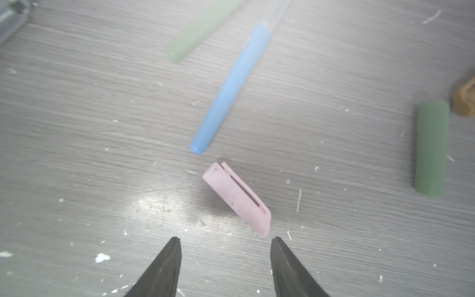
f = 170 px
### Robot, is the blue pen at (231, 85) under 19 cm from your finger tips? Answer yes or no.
yes

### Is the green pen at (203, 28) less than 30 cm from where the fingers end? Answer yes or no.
yes

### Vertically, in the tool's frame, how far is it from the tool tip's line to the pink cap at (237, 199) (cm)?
up by 0.5

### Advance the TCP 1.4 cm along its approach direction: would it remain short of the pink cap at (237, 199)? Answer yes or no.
yes

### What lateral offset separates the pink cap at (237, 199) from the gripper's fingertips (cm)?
right by 0.5

